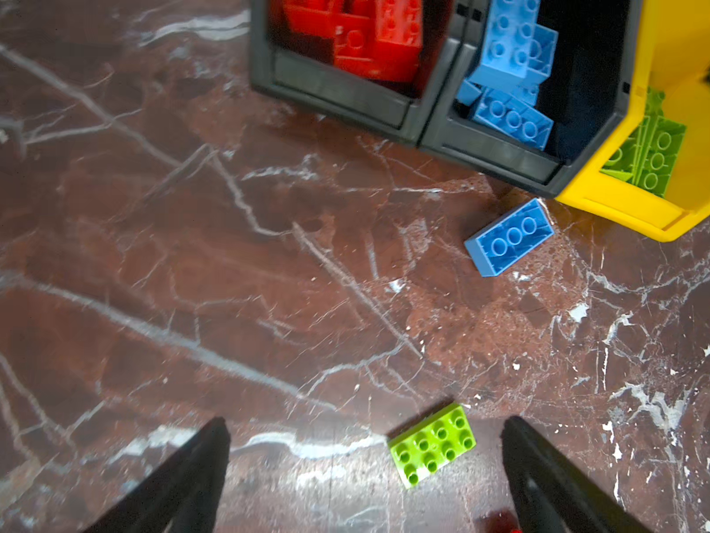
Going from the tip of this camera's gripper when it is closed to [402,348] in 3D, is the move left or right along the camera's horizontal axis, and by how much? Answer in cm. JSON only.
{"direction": "right", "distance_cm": 3.4}

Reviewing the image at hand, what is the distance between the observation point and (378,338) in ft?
0.762

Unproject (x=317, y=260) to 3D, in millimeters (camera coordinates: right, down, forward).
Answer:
(-28, -5, 228)

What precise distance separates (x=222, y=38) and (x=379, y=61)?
119 millimetres

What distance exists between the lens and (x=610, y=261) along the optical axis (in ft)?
0.892

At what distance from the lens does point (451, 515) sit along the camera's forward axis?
9.18 inches

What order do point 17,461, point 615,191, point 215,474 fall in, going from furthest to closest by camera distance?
point 615,191
point 17,461
point 215,474

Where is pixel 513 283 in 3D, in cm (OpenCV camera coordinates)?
(13.7, 1.4, 25.4)

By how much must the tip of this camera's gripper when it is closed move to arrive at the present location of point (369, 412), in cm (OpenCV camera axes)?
(0.8, 5.4, 13.2)

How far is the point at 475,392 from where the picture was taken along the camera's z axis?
242 millimetres

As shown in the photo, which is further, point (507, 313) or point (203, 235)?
point (507, 313)

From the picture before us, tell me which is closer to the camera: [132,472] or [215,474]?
[215,474]

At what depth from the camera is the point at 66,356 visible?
0.199 m

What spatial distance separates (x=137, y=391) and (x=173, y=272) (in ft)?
0.253

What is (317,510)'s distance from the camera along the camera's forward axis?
8.58 inches

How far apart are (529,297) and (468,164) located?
12.3 cm

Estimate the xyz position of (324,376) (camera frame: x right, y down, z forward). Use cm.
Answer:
(-2.2, 7.7, 22.4)

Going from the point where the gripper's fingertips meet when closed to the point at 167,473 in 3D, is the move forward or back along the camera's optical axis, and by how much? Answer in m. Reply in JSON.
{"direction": "back", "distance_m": 0.023}

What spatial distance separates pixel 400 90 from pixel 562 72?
0.148m

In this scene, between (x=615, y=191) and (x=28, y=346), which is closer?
(x=28, y=346)

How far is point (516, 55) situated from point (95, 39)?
28.5 cm

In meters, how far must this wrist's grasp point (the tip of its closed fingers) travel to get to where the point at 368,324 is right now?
0.137

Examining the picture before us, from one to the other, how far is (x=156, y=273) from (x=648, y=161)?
40.0 cm

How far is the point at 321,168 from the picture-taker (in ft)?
0.763

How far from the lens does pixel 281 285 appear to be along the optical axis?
22.3 cm

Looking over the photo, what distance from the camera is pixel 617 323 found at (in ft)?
0.883

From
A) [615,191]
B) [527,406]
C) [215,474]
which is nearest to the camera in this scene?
[215,474]
